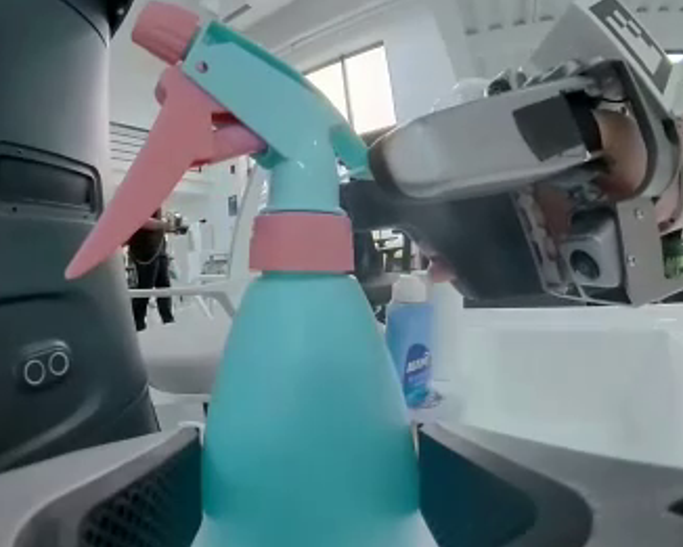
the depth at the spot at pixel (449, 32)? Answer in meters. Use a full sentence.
The z-distance from the camera to the spot at pixel (449, 32) is 3.998 m.
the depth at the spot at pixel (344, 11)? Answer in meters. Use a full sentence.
The z-distance from the camera to the spot at pixel (344, 11) is 4.327 m.
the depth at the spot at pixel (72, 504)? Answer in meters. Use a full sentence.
The z-distance from the camera to the spot at pixel (72, 504) is 0.034 m.
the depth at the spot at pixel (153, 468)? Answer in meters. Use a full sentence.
The z-distance from the camera to the spot at pixel (153, 468) is 0.054 m.
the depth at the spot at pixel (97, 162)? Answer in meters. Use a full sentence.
The z-distance from the camera to the spot at pixel (97, 162) is 0.271 m.
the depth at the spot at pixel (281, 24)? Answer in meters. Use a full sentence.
The z-distance from the camera to the spot at pixel (281, 24) is 4.736 m.
